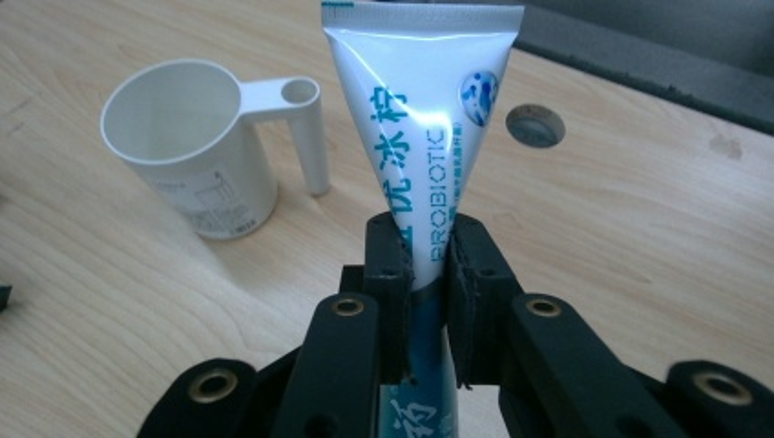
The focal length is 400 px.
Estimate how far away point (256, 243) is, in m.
0.28
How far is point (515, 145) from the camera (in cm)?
32.6
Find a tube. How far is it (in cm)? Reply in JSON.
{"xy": [420, 53], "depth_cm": 8.2}
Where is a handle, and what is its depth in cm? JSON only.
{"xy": [283, 97], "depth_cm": 22.0}
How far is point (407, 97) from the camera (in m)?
0.08
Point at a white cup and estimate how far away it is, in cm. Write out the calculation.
Pixel: (181, 112)
Opposite edges: (214, 64), (214, 238)
Apparent size = 238 - 64 = 174 px
Real size ≈ 11.0 cm
Depth = focal length * real size / apparent size = 400 * 11.0 / 174 = 25.3 cm
